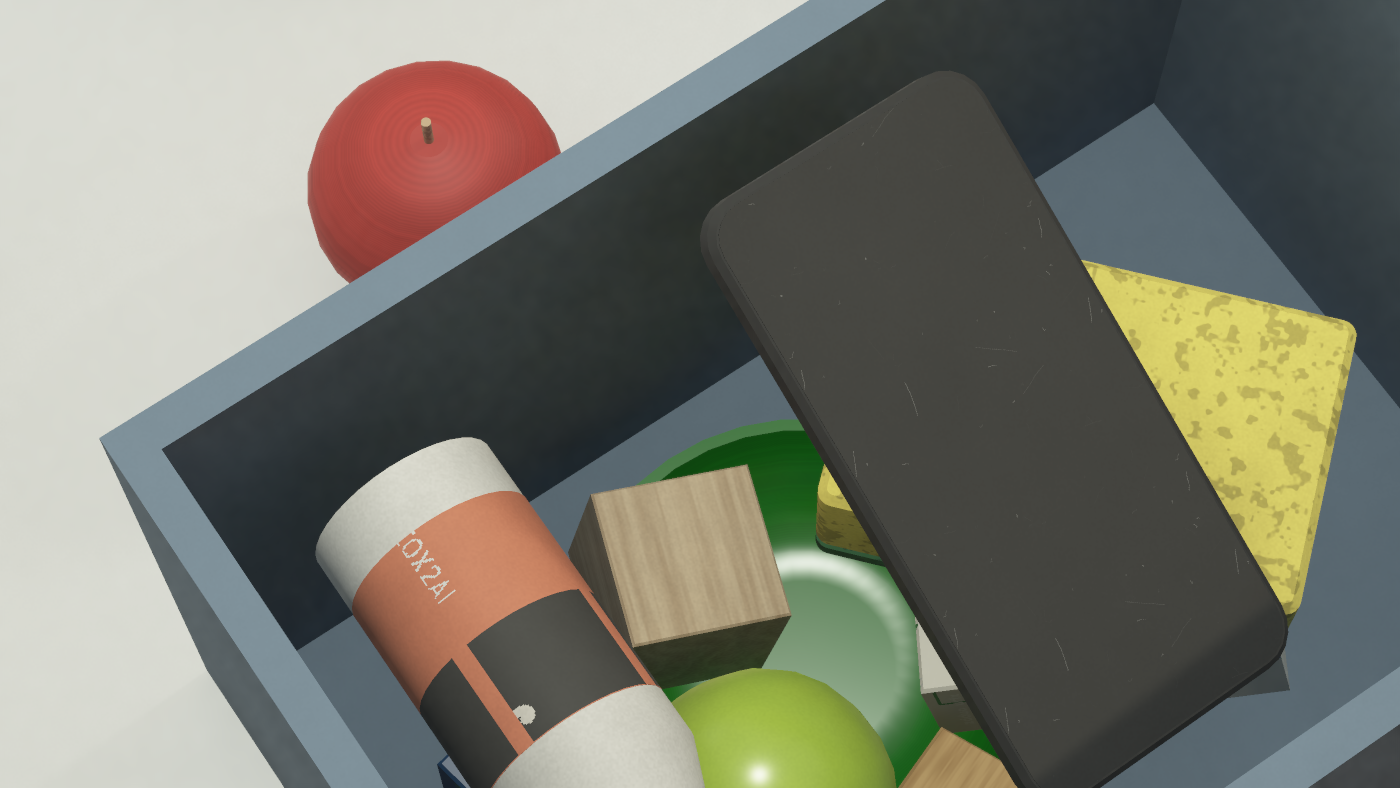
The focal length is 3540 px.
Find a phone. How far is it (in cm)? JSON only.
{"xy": [995, 435], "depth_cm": 74.6}
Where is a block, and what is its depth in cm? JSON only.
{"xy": [685, 573], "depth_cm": 83.0}
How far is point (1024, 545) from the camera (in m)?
0.746
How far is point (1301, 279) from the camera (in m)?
0.922
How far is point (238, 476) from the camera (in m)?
0.770
